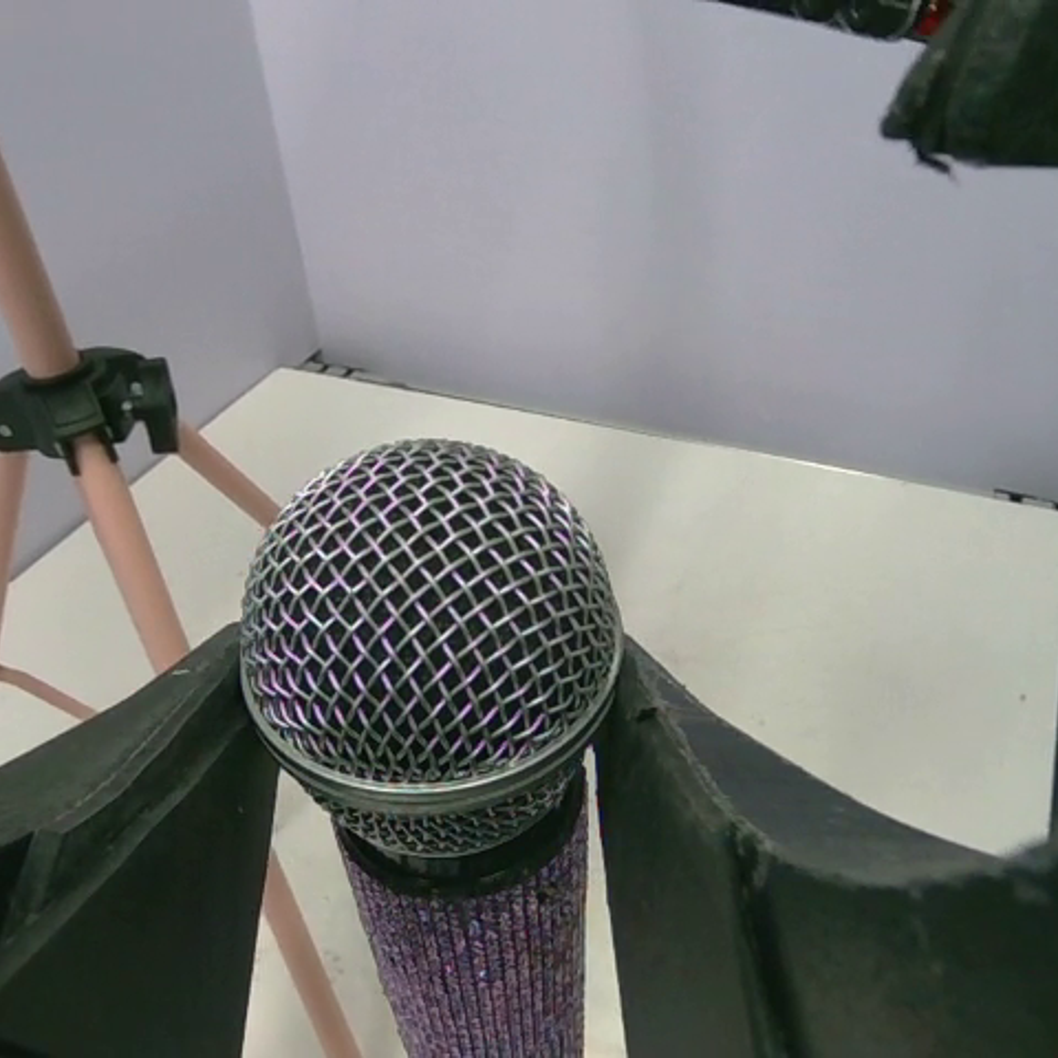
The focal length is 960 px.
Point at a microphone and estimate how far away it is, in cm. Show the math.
Location: (428, 627)
Endpoints: (270, 748), (585, 748)
Size in the image = 585 - 270 = 315 px
True size ≈ 3.7 cm
Distance from the camera = focal length × true size / size in the image = 960 × 3.7 / 315 = 11.3 cm
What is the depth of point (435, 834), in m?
0.116
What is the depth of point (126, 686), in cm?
62.8
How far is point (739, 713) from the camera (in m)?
0.565
